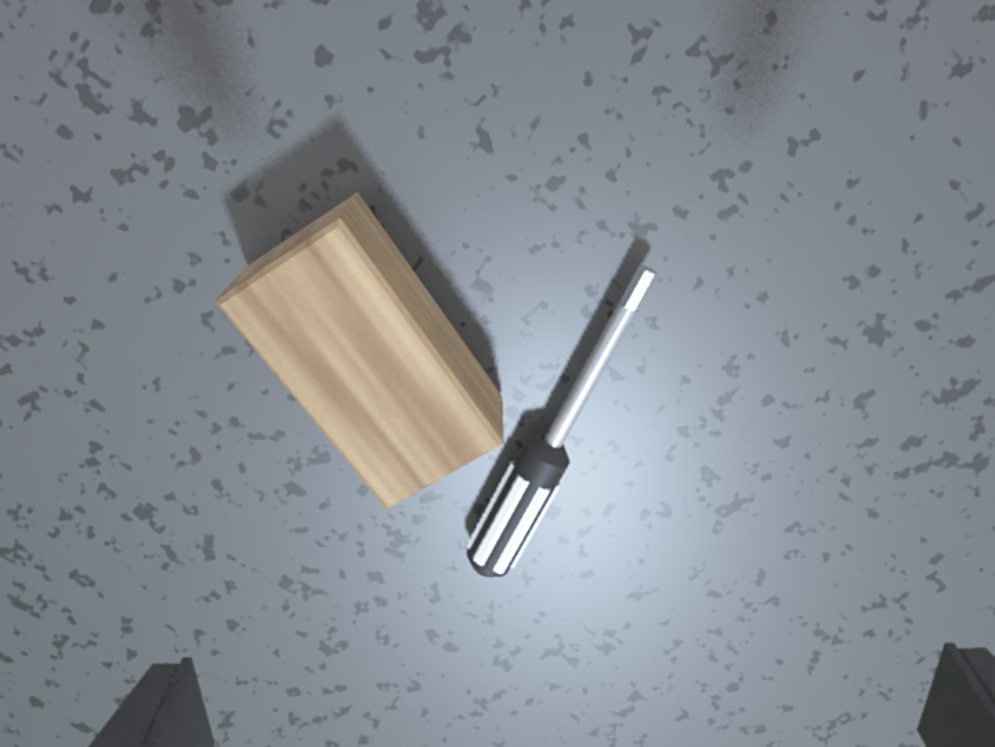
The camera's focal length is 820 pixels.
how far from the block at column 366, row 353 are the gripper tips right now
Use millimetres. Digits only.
88
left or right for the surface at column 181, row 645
left
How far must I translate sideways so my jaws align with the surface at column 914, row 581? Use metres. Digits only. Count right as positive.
0.110
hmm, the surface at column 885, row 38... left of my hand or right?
right
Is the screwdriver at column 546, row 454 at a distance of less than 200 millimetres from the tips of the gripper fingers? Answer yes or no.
Yes.
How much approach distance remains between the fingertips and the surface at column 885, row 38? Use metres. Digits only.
0.109
